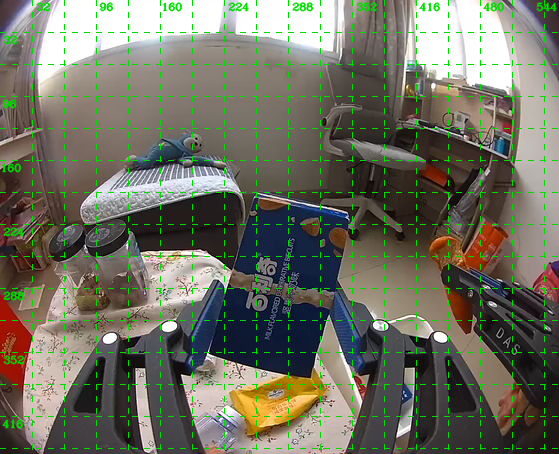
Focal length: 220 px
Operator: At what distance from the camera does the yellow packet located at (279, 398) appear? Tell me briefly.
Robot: Close to 23.3 centimeters.
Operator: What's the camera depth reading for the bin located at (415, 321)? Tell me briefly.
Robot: 35.5 centimeters, roughly.
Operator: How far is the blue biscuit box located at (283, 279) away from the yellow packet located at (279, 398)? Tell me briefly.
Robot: Estimated: 24.4 centimeters.
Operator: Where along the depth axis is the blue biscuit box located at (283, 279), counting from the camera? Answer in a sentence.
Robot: The camera is 10.4 centimeters from the blue biscuit box located at (283, 279).
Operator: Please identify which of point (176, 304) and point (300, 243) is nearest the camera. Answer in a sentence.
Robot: Point (300, 243) is closer.
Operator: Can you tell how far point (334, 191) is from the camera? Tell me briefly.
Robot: 147.3 centimeters.
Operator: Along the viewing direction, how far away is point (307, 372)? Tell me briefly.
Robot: Around 9.4 centimeters.
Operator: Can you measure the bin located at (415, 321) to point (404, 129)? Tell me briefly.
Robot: 128.7 centimeters
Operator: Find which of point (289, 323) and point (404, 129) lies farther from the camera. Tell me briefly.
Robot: Farther: point (404, 129)
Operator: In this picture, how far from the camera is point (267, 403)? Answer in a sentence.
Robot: I'd estimate 22.5 centimeters.
